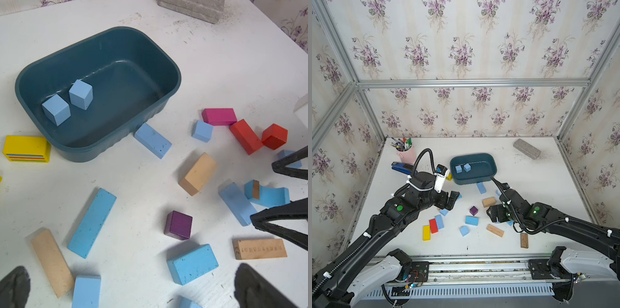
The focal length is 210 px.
Which way should the end effector shift to line up with the dark teal bin at (161, 67), left or right? Answer: Right.
In the camera on the hand, the dark teal bin at (161, 67) is how much up or down from the gripper center line, in metres? Answer: 0.052 meters up.
How much approach distance remains between the fingertips and the dark teal bin at (161, 67), in metres? Answer: 0.349 meters.
